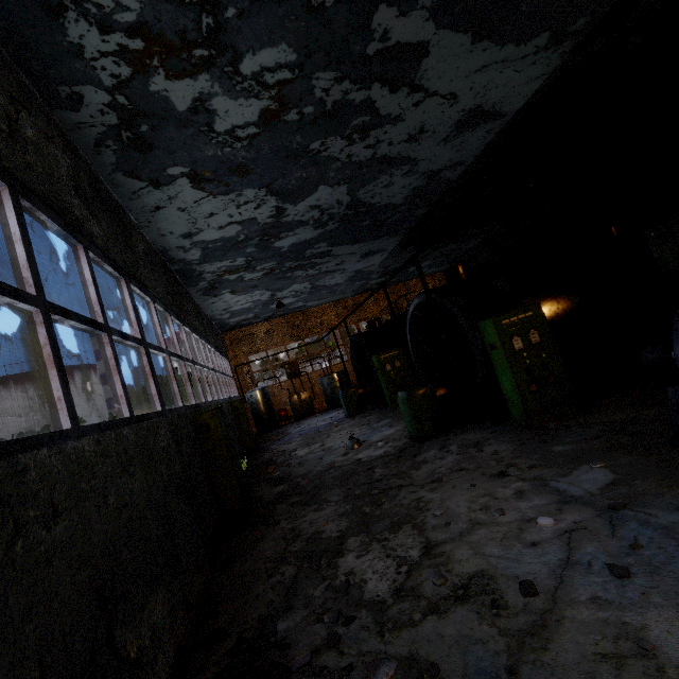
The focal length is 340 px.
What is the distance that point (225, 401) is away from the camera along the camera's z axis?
13281 millimetres

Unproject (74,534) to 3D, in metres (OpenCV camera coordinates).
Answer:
(-1.91, 1.40, 2.45)

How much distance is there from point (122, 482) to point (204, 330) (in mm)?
10839

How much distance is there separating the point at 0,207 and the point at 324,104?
4976mm

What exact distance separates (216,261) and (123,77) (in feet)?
22.0

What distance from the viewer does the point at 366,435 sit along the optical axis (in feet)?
37.2

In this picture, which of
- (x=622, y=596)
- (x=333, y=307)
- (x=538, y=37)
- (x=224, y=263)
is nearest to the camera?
(x=622, y=596)

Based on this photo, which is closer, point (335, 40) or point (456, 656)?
point (456, 656)

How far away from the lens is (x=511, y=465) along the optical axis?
572cm

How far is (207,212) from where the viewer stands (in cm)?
805

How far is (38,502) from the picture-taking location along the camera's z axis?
7.22ft

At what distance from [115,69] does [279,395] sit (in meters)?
19.5

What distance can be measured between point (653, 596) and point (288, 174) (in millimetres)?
8371

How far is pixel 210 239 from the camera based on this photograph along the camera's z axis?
368 inches

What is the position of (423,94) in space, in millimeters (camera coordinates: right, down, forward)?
(1619, -4693, 6516)

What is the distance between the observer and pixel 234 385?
20.8m

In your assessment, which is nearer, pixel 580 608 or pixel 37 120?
pixel 580 608

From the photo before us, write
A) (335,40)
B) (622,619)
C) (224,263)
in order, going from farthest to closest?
(224,263)
(335,40)
(622,619)

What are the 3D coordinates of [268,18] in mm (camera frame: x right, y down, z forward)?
(-887, -4036, 4270)

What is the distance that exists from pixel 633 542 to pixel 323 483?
19.3 ft

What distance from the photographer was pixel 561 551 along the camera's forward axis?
346cm

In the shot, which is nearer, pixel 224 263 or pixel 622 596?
pixel 622 596

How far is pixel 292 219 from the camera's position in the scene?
975 cm
